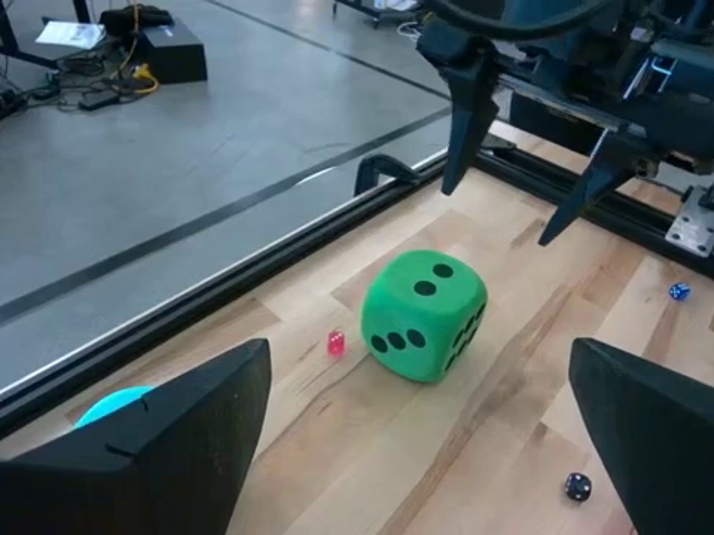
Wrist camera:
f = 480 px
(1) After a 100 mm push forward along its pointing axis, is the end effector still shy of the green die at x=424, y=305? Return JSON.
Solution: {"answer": true}
